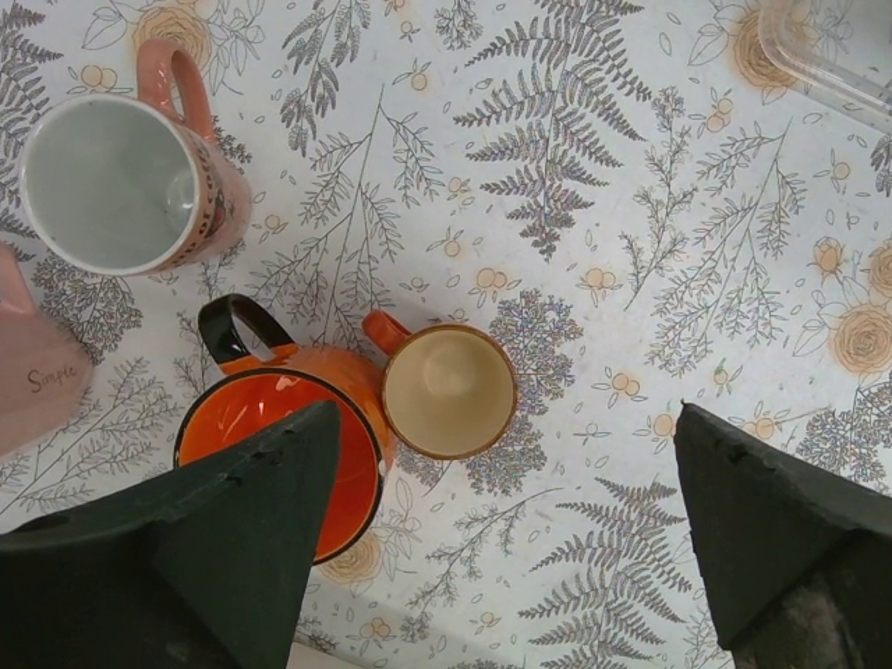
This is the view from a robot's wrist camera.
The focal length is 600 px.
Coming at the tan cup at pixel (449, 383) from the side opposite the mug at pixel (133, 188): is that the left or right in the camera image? right
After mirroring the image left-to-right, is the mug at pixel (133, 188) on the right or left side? right
